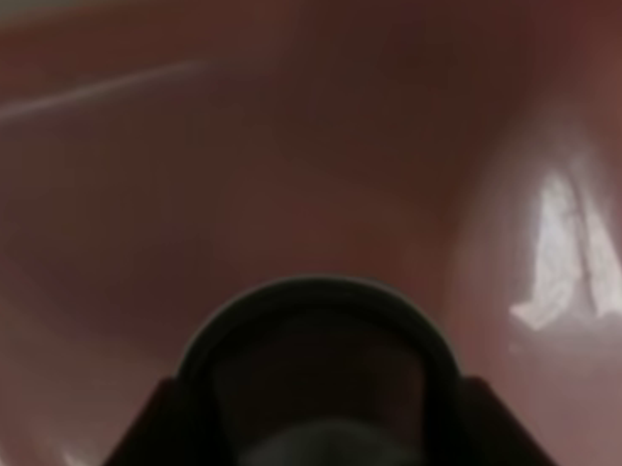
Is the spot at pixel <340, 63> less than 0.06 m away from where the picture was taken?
no
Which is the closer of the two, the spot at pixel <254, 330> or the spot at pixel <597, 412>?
It looks like the spot at pixel <254, 330> is nearer.
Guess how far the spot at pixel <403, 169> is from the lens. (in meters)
I'd say 0.131 m.
